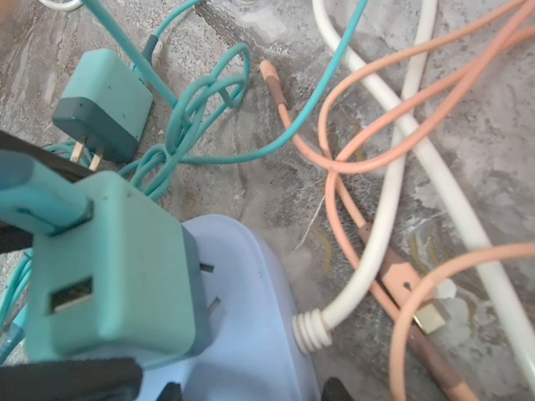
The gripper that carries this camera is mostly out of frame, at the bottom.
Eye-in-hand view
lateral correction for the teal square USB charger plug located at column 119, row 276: Left
